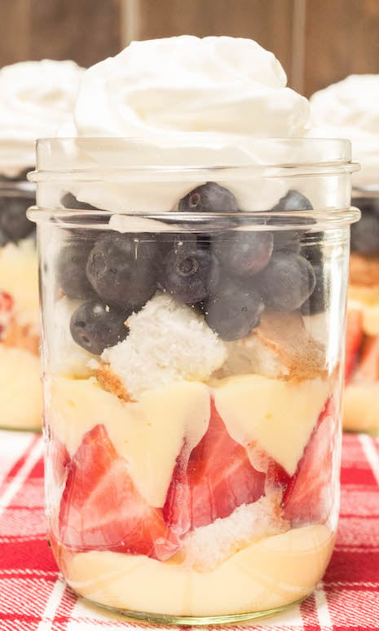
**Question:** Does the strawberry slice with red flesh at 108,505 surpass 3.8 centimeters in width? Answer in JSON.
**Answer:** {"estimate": false}

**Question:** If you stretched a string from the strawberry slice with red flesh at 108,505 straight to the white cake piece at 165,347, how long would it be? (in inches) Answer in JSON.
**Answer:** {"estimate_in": 1.8}

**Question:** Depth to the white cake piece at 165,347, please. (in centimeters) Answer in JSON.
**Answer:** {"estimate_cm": 31.5}

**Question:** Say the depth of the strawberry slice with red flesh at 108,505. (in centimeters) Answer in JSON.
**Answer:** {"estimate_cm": 32.6}

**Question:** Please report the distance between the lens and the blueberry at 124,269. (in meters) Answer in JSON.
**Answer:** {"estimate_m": 0.316}

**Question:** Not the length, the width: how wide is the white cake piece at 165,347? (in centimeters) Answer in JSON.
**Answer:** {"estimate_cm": 2.8}

